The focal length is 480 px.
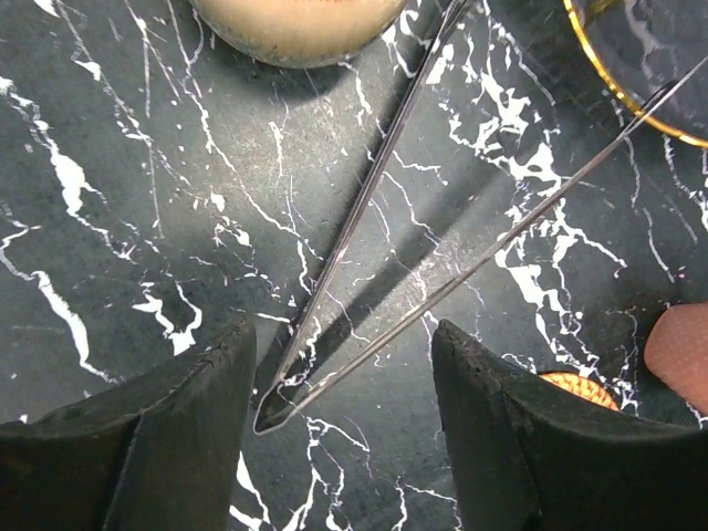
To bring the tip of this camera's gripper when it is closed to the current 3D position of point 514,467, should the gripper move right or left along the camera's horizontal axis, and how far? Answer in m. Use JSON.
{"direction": "right", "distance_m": 0.029}

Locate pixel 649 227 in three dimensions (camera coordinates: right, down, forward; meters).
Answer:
(0.185, -0.024, 0.298)

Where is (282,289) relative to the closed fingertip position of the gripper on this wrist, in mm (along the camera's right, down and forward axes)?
(-34, -7, 102)

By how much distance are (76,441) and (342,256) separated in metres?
0.207

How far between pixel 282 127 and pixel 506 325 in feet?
0.555

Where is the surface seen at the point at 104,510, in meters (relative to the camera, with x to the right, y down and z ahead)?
(-0.032, 0.031, 0.060)

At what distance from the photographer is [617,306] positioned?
299 millimetres

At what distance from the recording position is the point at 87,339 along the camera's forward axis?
0.763 feet

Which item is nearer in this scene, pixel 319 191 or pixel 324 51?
pixel 324 51

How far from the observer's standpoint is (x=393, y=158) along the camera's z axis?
10.13 inches

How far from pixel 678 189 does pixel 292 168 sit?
242 mm

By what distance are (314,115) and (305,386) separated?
0.471 feet

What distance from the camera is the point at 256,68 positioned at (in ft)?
0.776

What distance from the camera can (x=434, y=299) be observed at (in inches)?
10.66

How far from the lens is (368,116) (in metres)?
0.252

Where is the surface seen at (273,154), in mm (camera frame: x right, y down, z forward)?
(-41, -56, 243)

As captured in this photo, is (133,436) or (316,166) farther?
(316,166)

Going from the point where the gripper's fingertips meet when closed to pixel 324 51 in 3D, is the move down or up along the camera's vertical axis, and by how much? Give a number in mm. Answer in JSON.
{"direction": "up", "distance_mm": 103}

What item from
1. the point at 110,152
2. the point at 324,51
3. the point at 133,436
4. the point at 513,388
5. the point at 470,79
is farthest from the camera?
the point at 470,79

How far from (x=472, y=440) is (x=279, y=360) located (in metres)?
0.170

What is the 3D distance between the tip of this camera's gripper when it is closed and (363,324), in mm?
115

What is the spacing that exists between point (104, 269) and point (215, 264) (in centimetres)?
5.2

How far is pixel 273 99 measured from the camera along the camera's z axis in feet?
0.788

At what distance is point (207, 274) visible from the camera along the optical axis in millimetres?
242

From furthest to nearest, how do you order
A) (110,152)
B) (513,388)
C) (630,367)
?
(630,367)
(110,152)
(513,388)

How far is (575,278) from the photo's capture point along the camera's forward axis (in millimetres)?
290

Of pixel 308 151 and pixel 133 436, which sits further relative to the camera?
pixel 308 151
